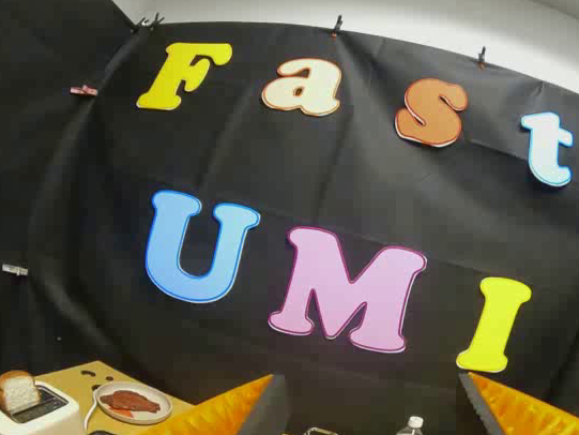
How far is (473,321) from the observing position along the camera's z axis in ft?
2.453

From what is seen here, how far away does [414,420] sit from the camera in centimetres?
55.5

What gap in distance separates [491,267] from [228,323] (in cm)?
70.0

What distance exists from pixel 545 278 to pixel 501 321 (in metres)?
0.186

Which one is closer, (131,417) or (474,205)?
(131,417)

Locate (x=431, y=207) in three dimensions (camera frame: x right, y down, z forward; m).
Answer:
(0.358, -0.033, 0.839)

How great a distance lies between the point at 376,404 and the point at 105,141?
4.123 feet

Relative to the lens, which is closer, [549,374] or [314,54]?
[549,374]

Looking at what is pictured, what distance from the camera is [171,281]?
3.032ft

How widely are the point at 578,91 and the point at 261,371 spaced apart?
1.477 m

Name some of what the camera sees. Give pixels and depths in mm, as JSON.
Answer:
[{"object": "round plate", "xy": [133, 403], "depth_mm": 696}]

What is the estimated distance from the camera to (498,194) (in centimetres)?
80.9

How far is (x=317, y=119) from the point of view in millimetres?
964

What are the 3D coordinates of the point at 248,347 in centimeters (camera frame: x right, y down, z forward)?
(-12.0, 37.5, 84.5)

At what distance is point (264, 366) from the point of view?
82.6cm

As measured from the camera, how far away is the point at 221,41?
1127 mm

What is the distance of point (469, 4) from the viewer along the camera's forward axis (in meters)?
1.165
